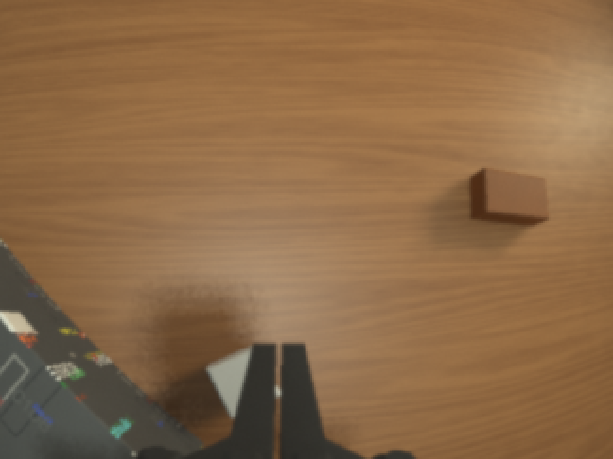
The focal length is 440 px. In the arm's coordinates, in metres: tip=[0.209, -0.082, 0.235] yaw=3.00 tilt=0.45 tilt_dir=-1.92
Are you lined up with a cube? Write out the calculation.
Cube: at (231, 378)
Going straight down, the gripper lands at: (255, 340)
Gap right in the picture ≈ -0.013 m
Gap up in the picture ≈ -0.019 m
Picture right, in the arm's axes = (cos(yaw), sin(yaw)) = (cos(3.00), sin(3.00)) = (-0.990, 0.141)
Picture up, in the arm's axes = (-sin(yaw), cos(yaw)) = (-0.141, -0.990)
Move = gap right * picture right + gap up * picture up = -0.013 * (-0.990, 0.141) + (-0.019) * (-0.141, -0.990) = (0.016, 0.017) m
Target = tip + move = (0.209, -0.082) + (0.016, 0.017) = (0.225, -0.065) m
Length of the move = sqrt(0.016^2 + 0.017^2) = 0.023 m
Lined up (within 0.02 m)? 0.023 >= 0.02, so no
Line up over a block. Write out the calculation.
Block: at (507, 197)
Going straight down, the gripper lands at: (255, 340)
Gap right in the picture ≈ 0.165 m
Gap up in the picture ≈ 0.087 m
Picture right, in the arm's axes = (cos(yaw), sin(yaw)) = (cos(3.00), sin(3.00)) = (-0.990, 0.141)
Picture up, in the arm's axes = (-sin(yaw), cos(yaw)) = (-0.141, -0.990)
Move = gap right * picture right + gap up * picture up = 0.165 * (-0.990, 0.141) + 0.087 * (-0.141, -0.990) = (-0.176, -0.063) m
Target = tip + move = (0.209, -0.082) + (-0.176, -0.063) = (0.033, -0.145) m
Length of the move = sqrt((-0.176)^2 + (-0.063)^2) = 0.187 m
Lined up before moving (within 0.02 m)? 0.187 >= 0.02, so no
